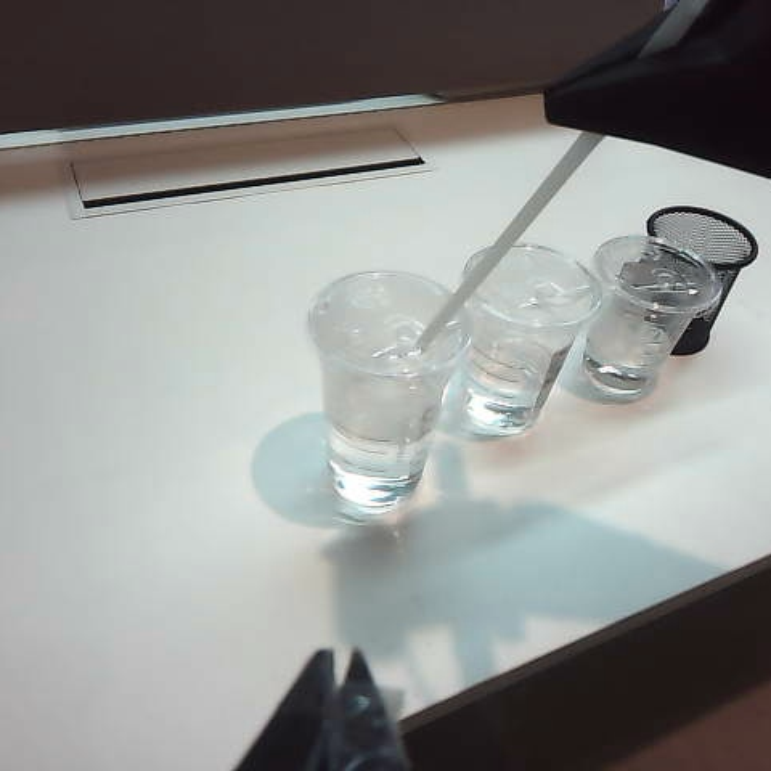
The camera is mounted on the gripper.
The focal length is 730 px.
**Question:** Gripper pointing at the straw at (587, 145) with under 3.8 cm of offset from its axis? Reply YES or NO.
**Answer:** NO.

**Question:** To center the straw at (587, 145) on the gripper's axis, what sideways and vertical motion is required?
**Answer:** 7.3 cm to the right; 2.6 cm up.

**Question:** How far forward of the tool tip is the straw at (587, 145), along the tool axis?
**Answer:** 22.1 cm.

